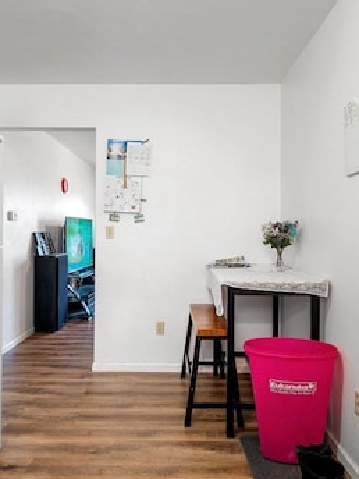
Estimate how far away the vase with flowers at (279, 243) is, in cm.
303.5
